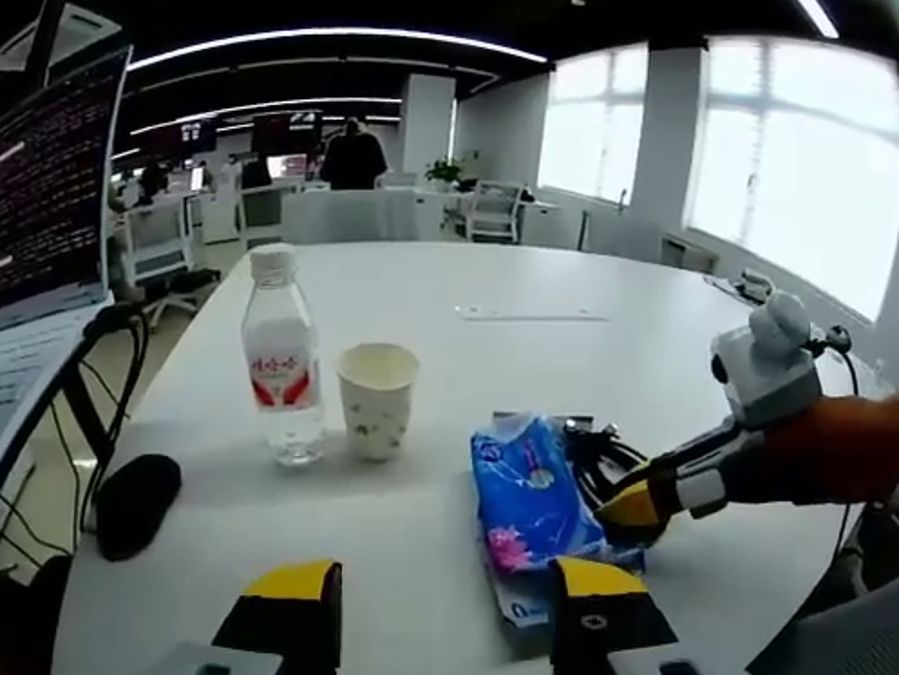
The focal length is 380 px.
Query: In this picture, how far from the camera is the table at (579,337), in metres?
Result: Roughly 0.576 m.
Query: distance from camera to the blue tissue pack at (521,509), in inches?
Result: Roughly 9.8 in.
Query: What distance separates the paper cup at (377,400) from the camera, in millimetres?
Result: Roughly 270 mm.
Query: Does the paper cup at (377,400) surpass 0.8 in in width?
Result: Yes.
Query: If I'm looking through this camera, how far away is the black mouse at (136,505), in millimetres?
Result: Roughly 212 mm.
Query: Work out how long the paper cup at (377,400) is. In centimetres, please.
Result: Roughly 9.8 cm.
